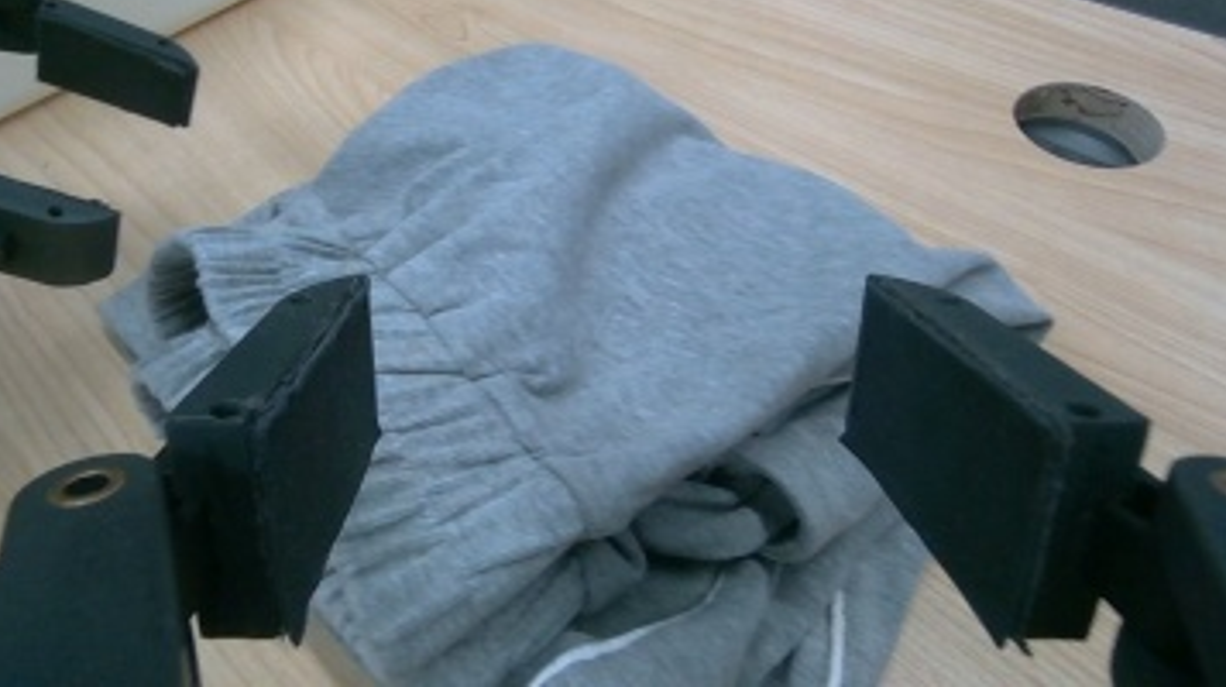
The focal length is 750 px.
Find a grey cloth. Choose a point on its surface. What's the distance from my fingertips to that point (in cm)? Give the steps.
Where the fingertips would meet: pixel (610, 317), depth ≈ 11.2 cm
Grey cloth: pixel (544, 262), depth ≈ 19.4 cm
Ahead = object depth − fingertip depth = 19.4 − 11.2 = 8.2 cm
Right of the fingertips ≈ -1.1 cm
Down from the fingertips ≈ -0.9 cm
Total distance = √(ahead² + right² + down²) = √(8.2² + (-1.1)² + (-0.9)²) = 8.3 cm
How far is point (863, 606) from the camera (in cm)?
17.2
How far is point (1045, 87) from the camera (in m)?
0.29
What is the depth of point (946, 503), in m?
0.08
